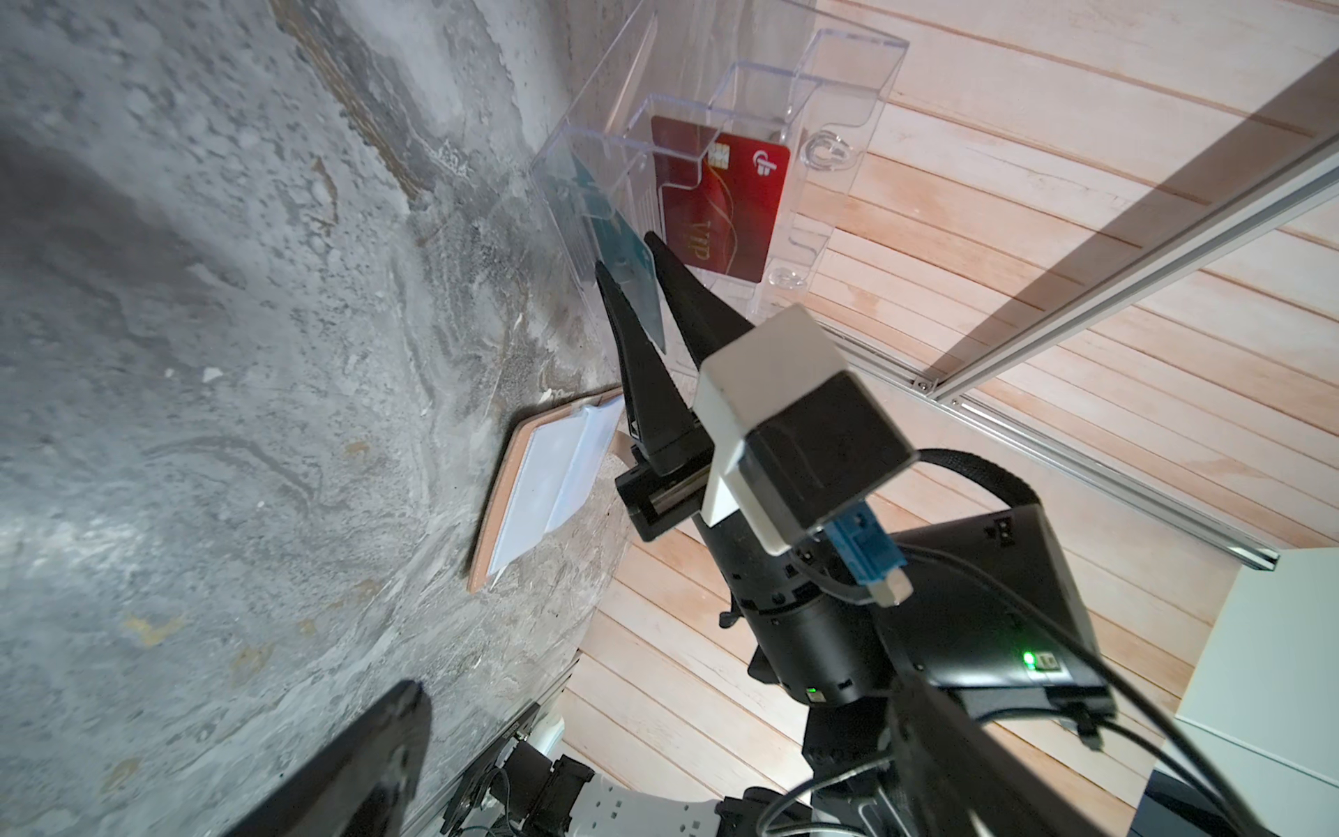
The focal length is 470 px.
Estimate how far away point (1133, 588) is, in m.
0.804
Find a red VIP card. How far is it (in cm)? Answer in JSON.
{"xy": [725, 210], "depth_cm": 20.5}
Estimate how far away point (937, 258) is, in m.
0.616
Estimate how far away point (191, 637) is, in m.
0.129
